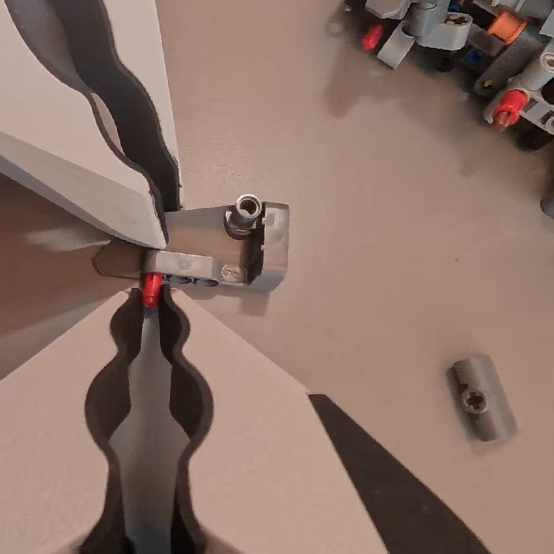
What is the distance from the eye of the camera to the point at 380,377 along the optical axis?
16.7 centimetres

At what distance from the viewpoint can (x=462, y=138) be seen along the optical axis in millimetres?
209

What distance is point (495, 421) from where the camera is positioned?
0.537ft

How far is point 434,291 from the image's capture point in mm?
183

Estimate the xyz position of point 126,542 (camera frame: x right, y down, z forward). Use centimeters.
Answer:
(-3.9, 7.0, 12.4)

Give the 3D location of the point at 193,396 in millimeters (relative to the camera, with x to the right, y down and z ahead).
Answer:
(-17, 24, 98)

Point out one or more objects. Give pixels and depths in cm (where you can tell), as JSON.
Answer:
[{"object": "grey sub-assembly", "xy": [228, 247], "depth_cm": 16.4}, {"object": "red pin", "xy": [153, 287]}]

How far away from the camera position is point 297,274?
0.171 metres

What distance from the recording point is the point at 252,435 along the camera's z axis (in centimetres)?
8.5

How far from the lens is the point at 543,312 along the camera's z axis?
0.192m

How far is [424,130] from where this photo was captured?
20.6 cm
